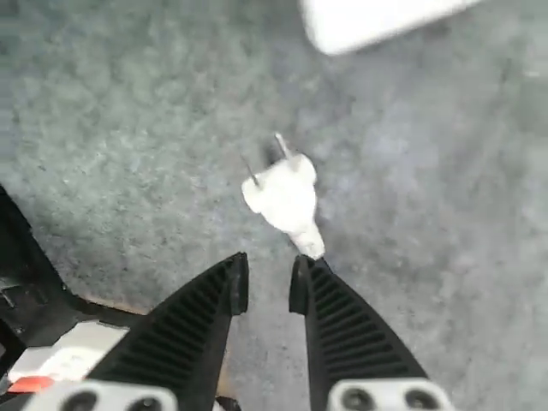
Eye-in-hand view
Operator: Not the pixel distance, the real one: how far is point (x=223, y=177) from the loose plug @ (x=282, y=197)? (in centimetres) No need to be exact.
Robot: 2
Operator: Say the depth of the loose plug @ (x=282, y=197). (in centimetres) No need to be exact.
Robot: 13
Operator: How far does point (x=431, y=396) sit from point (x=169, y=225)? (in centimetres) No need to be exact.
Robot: 11
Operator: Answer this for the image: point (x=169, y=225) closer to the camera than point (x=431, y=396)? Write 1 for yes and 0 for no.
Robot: 0
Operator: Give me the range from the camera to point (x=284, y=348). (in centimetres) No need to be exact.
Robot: 18
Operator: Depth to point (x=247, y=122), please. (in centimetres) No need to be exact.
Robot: 12
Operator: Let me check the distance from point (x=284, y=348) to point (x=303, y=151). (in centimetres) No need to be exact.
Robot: 10
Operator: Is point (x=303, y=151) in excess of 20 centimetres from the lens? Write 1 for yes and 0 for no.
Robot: 0
